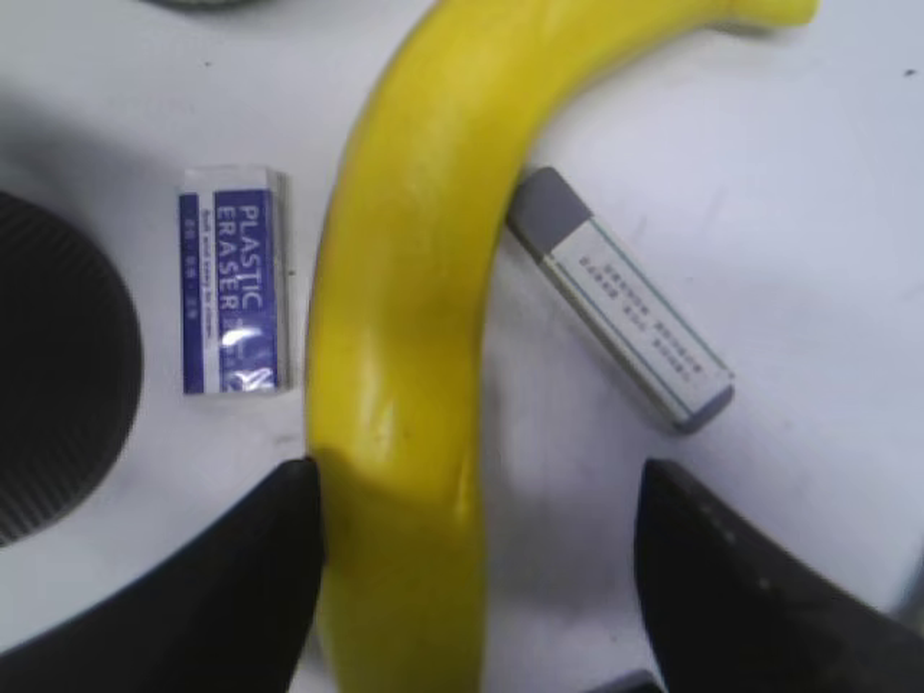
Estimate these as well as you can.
To keep away from the eraser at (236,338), should the gripper head left or head right?
A: right
B: left
Answer: A
From the camera's view, does the eraser sit to the right or to the left of the banana?
A: left
B: right
Answer: A
In the camera image, is the banana up or down from the eraser?
A: down
B: up
Answer: B
